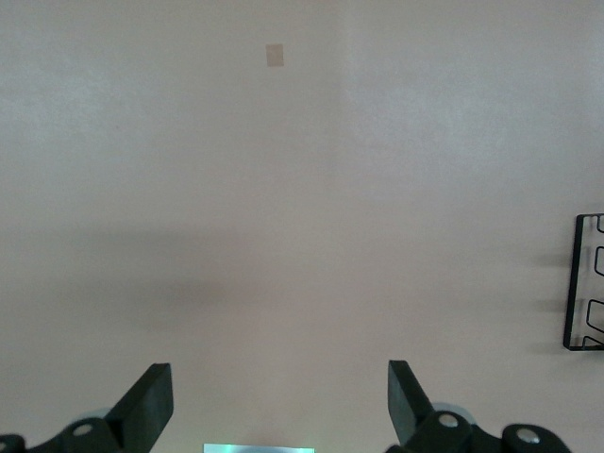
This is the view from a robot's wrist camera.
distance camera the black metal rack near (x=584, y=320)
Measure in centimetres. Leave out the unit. 59.4
